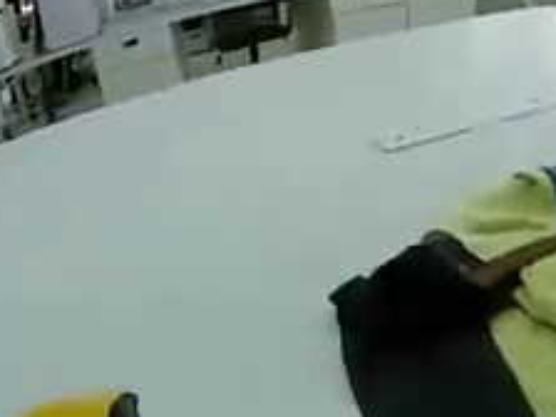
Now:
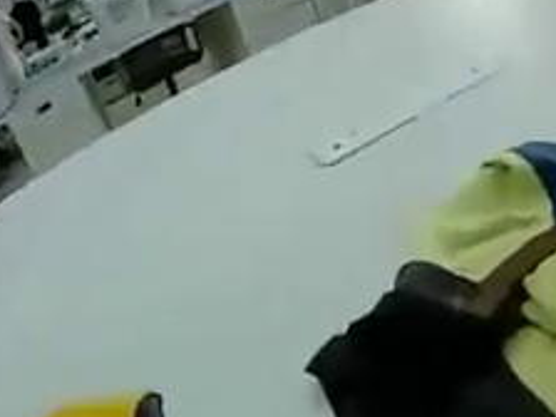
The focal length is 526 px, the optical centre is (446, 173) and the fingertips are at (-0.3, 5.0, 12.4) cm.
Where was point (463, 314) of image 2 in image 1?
[466, 280]
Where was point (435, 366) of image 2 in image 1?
[434, 316]
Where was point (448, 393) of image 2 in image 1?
[438, 341]
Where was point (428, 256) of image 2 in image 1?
[450, 230]
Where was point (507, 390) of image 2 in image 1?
[485, 351]
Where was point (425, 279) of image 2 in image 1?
[444, 245]
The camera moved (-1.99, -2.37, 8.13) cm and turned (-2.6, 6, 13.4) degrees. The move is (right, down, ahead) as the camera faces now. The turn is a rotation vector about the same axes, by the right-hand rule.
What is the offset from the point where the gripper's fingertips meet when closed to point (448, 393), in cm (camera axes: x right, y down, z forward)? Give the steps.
Same point in image 1: (438, 341)
Lens distortion: too large to triangulate
Depth by eye ~ 29.9 cm
Right of the camera ~ 0.1 cm
Down from the camera ~ 13.3 cm
Offset = (right, down, depth) - fingertips = (0.1, 13.3, 29.9) - (-0.3, 5.0, 12.4) = (0.4, 8.3, 17.5) cm
If I closed now, would that point be between the fingertips? no
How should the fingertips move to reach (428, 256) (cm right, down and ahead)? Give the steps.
Same point in image 1: (450, 230)
Lens distortion: small
Corrected for the turn = (450, 230) rotated by (2.6, -6, -13.4) degrees = (406, 210)
Shift in y = 210 - 256 = -46 px
Pixels from centre = 210 - 173 = 37 px
Depth = (focal length * move down - pixels from centre * move ahead) / shift = (526 * (-2.37) - 37 * 8.13) / (-46) = (-1246.62 - 300.81) / (-46) = -1547.43 / (-46) = 33.6 cm
Right of the camera = (x - centre x) * depth / focal length = (428 - 446) * 33.6 / 526 = -1.1 cm
Down from the camera = (y - centre y) * depth / focal length = (256 - 173) * 33.6 / 526 = 5.3 cm
Offset = (right, down, depth) - fingertips = (-1.1, 5.3, 33.6) - (-0.3, 5.0, 12.4) = (-0.8, 0.3, 21.2) cm
If I closed now, would that point be between the fingertips? no
